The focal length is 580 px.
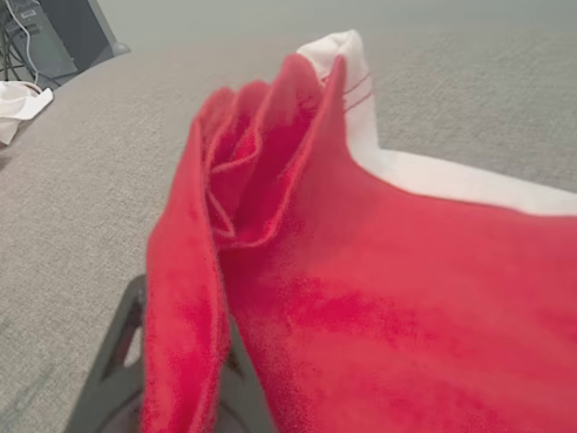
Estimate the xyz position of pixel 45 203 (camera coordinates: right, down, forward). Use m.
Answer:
(-0.143, -0.008, 0.321)

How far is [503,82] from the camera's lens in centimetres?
28.1

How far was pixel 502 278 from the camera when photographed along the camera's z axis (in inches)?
6.43

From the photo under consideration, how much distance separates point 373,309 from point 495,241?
0.131 feet

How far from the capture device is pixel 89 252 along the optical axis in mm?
264

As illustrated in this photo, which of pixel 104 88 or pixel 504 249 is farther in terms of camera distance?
pixel 104 88

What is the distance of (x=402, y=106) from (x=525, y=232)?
12.5 cm

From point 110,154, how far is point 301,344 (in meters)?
0.229

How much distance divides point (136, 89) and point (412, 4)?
0.361 meters

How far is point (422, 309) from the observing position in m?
0.160

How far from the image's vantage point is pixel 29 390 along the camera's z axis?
0.207 m

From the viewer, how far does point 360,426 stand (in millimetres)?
141

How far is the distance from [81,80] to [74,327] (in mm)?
346

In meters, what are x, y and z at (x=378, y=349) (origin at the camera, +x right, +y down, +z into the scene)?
(0.022, 0.034, 0.155)

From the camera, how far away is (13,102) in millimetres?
461

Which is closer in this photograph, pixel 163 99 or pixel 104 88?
pixel 163 99

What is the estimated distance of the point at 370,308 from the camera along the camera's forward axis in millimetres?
163

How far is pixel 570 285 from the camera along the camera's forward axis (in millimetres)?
158

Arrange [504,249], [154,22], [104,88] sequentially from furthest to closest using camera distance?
[154,22] → [104,88] → [504,249]

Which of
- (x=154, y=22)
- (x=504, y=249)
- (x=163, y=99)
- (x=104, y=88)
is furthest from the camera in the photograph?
(x=154, y=22)

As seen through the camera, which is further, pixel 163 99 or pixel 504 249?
pixel 163 99

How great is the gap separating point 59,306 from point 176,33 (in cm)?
71.8

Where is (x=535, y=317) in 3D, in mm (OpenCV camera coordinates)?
(59, 25, 154)
